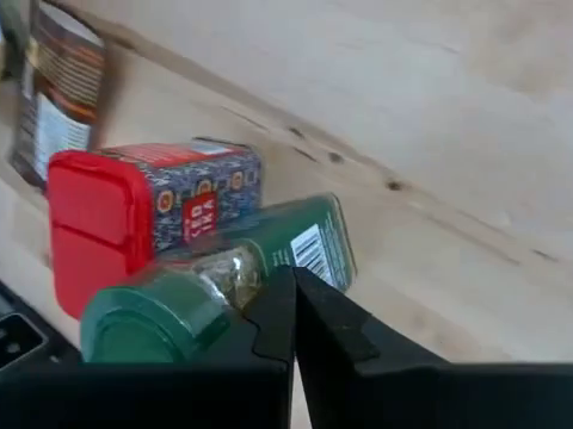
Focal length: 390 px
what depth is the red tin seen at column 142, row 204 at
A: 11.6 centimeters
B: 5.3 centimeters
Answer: A
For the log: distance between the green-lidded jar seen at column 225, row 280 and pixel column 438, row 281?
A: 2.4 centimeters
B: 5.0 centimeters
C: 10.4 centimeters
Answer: C
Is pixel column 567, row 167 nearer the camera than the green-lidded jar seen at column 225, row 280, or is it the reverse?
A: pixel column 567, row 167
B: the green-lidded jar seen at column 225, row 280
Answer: B
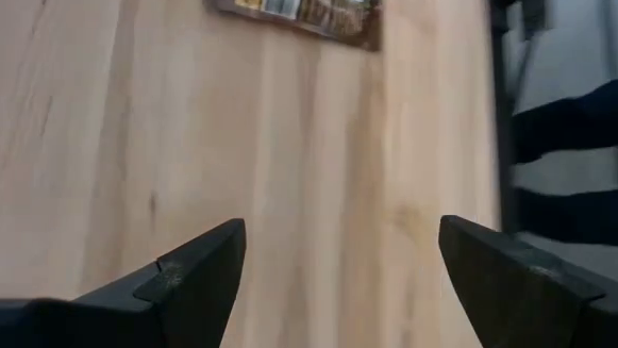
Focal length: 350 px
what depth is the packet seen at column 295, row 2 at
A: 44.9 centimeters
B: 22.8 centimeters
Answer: B
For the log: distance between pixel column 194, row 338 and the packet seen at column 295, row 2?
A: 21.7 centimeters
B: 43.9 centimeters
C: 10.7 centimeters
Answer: A
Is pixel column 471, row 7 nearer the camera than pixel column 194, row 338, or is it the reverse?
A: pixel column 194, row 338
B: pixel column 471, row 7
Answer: A
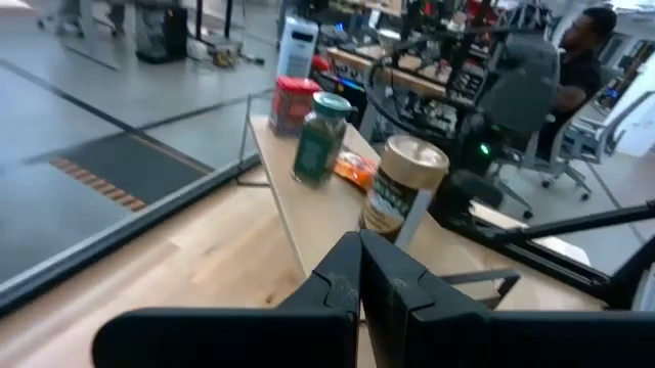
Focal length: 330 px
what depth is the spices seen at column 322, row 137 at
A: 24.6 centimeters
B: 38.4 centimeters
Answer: B
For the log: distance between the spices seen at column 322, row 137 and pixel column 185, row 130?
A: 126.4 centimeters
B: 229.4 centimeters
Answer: B
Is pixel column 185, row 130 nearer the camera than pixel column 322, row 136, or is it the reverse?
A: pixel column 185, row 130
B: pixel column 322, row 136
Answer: B
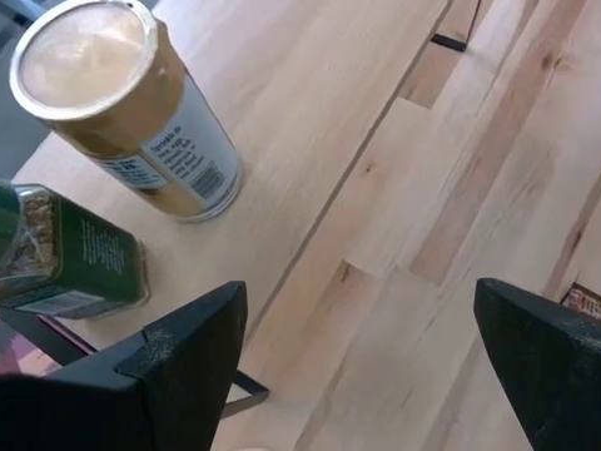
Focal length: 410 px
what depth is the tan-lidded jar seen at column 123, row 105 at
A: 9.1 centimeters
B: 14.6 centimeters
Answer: B
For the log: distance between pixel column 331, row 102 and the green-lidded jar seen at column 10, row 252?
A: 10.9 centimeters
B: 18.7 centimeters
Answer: B
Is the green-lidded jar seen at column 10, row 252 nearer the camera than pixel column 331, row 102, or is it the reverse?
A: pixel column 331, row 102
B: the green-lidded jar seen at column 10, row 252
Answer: B
